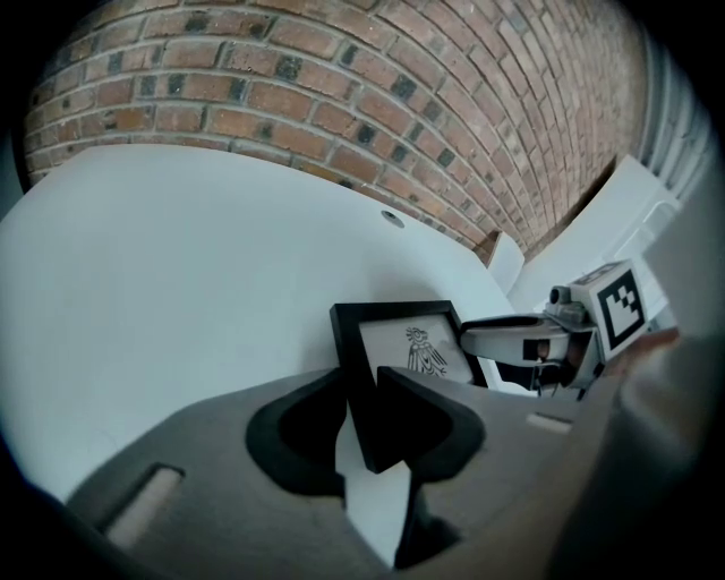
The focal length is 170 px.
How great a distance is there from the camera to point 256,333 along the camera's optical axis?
0.328 ft

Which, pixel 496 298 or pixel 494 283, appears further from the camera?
pixel 494 283

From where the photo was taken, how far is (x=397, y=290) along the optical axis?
0.20m

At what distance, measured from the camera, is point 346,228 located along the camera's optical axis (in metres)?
0.23

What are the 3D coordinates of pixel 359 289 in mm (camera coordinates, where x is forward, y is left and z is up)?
(173, 2, -2)

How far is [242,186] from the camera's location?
7.06 inches

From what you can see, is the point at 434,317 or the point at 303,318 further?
the point at 434,317

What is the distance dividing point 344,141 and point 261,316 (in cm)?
34.4

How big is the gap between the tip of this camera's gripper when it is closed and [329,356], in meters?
0.03

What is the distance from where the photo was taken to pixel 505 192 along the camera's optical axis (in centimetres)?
43.0

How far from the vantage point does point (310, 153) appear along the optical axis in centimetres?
27.4

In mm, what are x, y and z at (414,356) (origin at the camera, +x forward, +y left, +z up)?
(129, -42, -55)

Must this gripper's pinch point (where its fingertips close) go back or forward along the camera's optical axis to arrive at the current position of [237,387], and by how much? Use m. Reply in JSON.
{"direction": "back", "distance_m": 0.034}

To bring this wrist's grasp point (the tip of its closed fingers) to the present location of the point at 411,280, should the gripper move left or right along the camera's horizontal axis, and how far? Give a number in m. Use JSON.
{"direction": "right", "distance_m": 0.062}

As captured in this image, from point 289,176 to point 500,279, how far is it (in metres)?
0.91

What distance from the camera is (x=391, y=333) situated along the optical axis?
12.9 centimetres

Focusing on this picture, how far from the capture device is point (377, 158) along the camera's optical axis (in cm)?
30.9

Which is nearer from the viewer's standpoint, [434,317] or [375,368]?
[375,368]

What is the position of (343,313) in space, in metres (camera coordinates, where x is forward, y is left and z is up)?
(0.121, 0.013, -0.018)

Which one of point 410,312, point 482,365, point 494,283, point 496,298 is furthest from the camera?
point 494,283

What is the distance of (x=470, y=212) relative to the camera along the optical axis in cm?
48.6

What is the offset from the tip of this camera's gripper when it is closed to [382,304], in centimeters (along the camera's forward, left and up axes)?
(2.5, -0.8, 4.0)

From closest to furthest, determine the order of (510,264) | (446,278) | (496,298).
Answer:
(446,278), (496,298), (510,264)

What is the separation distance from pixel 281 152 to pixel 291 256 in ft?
0.86

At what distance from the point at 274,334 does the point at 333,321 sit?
42 millimetres

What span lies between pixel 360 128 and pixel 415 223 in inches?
9.85
